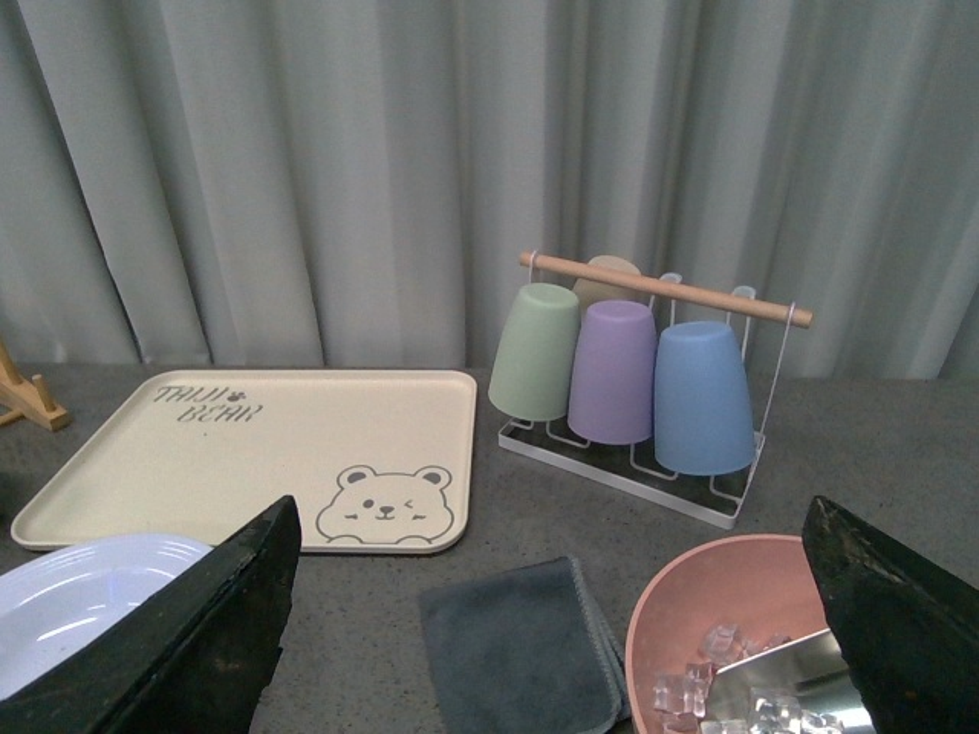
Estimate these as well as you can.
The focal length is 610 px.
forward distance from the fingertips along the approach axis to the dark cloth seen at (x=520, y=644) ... 18.6 cm
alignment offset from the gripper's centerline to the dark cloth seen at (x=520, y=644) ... 1.2 cm right, 29.1 cm down
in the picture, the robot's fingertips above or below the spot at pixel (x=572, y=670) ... above
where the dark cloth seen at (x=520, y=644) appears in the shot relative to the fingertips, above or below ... below
